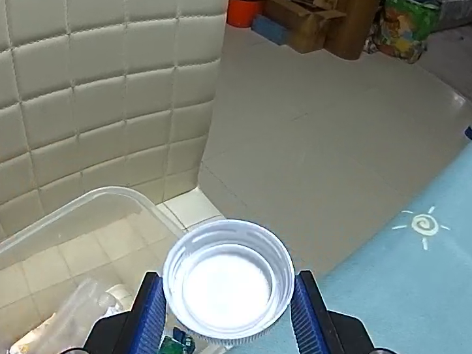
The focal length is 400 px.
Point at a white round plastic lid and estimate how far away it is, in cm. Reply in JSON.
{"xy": [229, 270], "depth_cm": 13.3}
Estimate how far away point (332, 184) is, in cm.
141.7
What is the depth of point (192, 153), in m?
0.603
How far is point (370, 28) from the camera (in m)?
2.069
